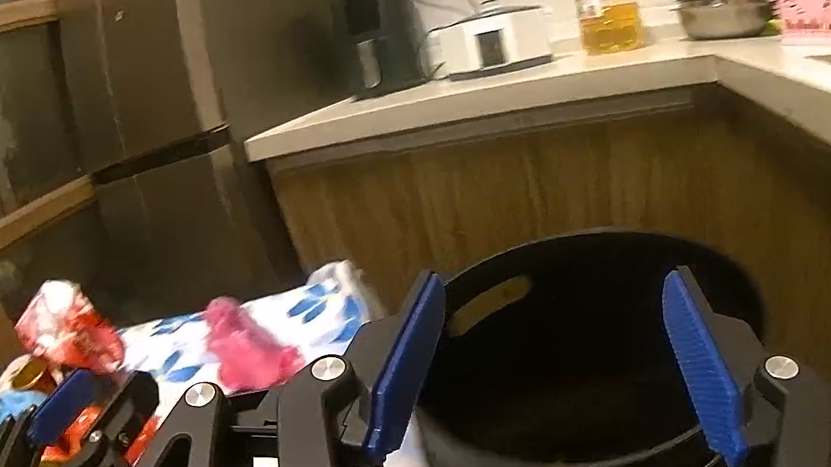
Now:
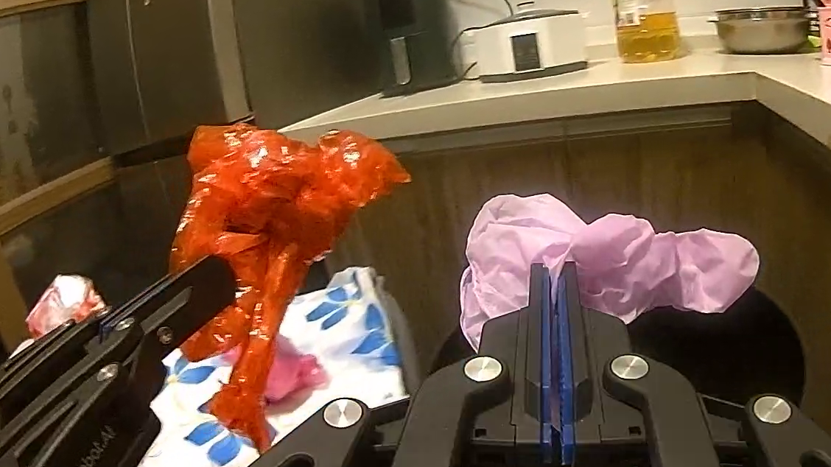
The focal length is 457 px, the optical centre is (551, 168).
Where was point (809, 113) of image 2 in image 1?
[767, 87]
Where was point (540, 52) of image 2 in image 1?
[504, 48]
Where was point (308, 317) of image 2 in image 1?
[289, 313]
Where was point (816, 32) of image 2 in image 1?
[777, 14]
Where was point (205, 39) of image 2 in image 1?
[178, 51]
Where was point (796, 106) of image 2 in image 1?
[756, 84]
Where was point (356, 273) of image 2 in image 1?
[333, 269]
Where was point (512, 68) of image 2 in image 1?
[478, 65]
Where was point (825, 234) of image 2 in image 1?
[792, 206]
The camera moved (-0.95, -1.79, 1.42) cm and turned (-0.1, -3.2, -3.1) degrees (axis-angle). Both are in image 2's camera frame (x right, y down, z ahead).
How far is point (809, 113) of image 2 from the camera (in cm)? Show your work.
Match in image 1: (767, 87)
Lens distortion: too large to triangulate
Estimated depth ≈ 45.8 cm
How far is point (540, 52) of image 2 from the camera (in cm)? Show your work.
Match in image 1: (504, 48)
Lens distortion: small
With the camera's turn undone = (504, 48) rotated by (0.1, 3.2, 3.1) degrees = (536, 46)
Parallax in y = 46 − 52 = -6 px, too small to triangulate
Estimated depth ≈ 97.7 cm
